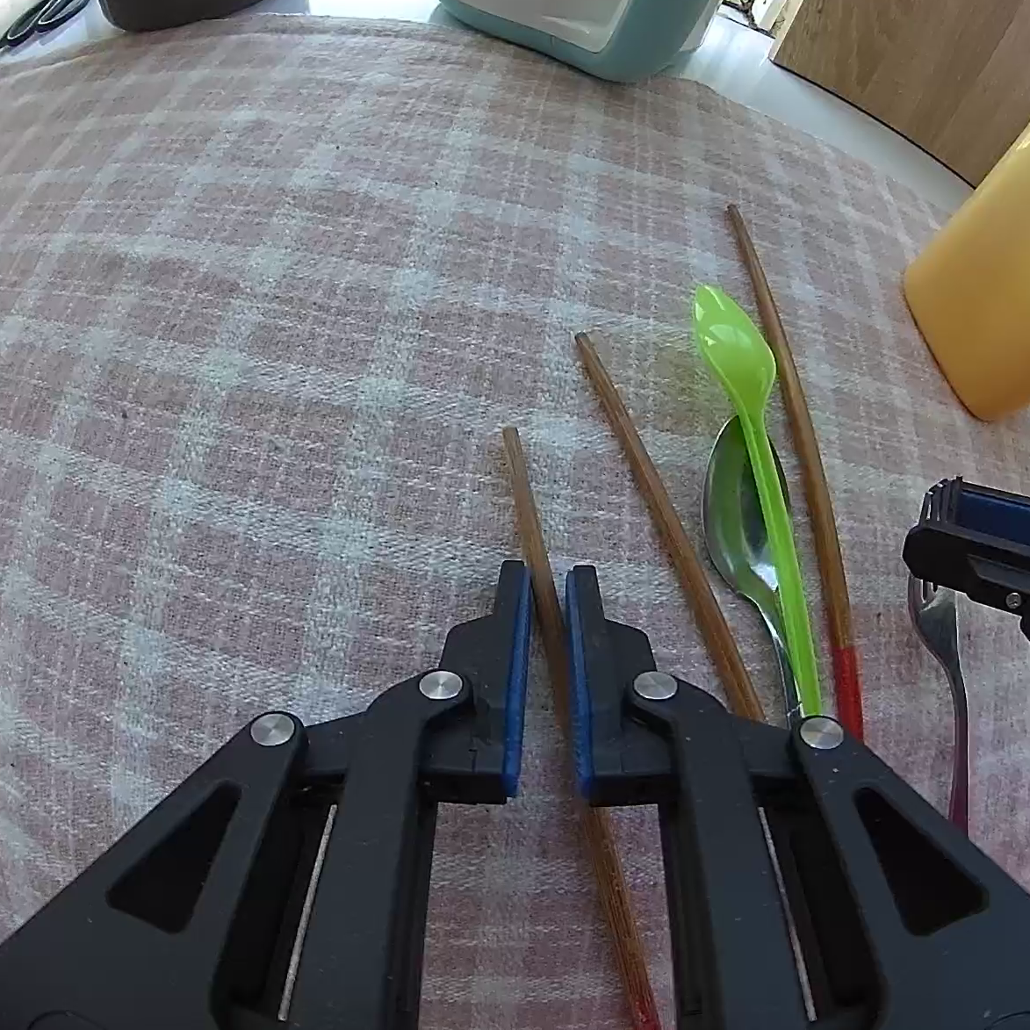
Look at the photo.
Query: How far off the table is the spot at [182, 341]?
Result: Approximately 0 millimetres.
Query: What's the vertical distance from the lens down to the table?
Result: Approximately 131 millimetres.
